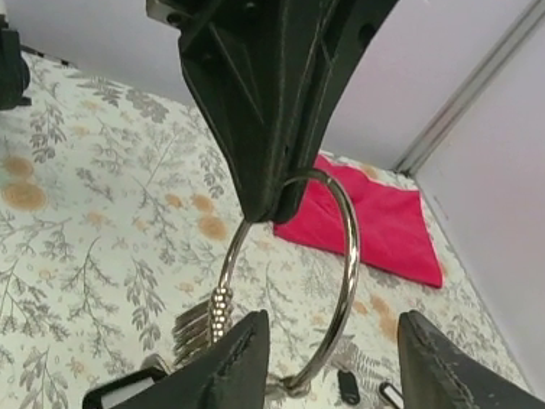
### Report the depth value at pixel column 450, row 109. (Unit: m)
Approximately 1.039 m.

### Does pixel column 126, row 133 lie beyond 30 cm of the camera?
yep

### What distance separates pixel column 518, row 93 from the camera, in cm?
93.7 cm.

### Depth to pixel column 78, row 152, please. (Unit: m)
Estimated at 0.655 m.

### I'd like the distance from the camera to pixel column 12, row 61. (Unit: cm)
Somewhere near 48.1 cm.

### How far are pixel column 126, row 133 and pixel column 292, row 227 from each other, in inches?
They're about 9.2 in apart.

